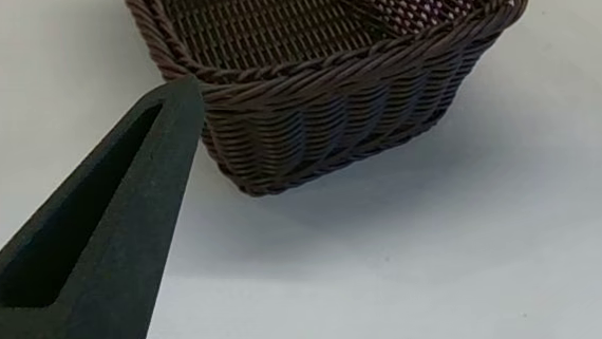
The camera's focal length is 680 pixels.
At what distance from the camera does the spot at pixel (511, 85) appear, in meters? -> 0.433
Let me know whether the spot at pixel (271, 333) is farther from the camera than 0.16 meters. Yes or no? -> yes
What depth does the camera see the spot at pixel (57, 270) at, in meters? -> 0.093
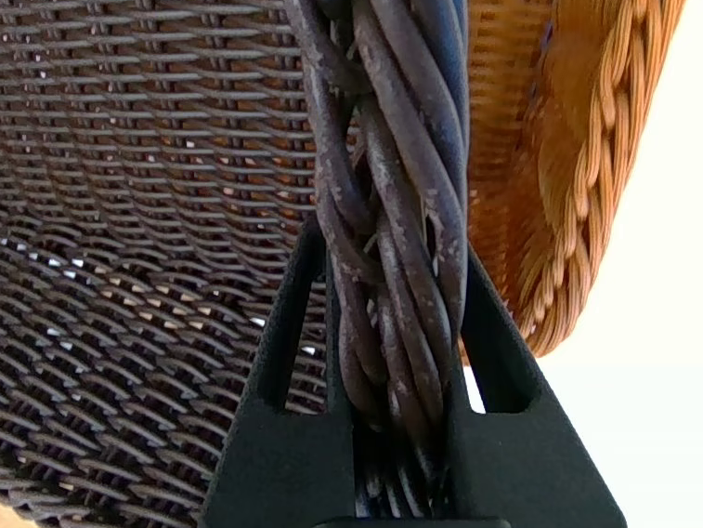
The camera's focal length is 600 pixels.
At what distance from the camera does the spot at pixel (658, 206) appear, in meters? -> 0.284
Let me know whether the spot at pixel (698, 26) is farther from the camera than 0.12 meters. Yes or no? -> yes
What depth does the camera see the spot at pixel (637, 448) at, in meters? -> 0.332
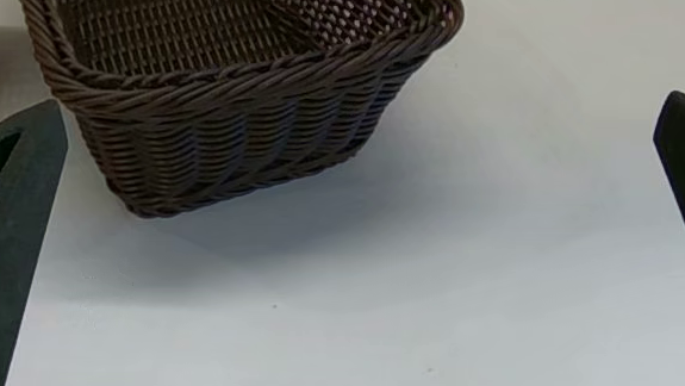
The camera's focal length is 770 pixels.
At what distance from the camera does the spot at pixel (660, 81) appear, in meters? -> 0.492
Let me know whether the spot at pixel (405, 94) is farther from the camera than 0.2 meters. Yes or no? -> yes
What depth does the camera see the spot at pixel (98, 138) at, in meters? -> 0.320
